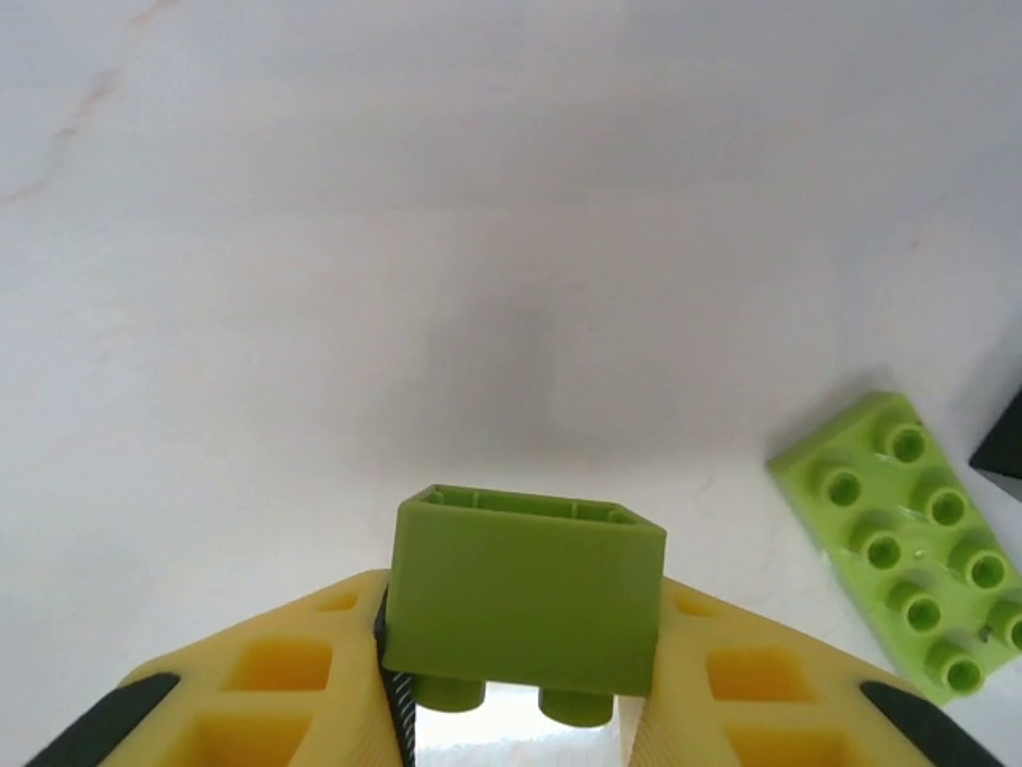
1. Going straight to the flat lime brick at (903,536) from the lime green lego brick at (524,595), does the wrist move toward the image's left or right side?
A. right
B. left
A
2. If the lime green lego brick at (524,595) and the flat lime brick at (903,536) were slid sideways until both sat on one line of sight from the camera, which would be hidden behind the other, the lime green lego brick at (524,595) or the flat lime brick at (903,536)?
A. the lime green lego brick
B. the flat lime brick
B
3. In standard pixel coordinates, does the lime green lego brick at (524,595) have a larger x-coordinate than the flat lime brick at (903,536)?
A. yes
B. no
B
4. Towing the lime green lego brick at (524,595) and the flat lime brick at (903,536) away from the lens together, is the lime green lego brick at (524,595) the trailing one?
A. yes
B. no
A
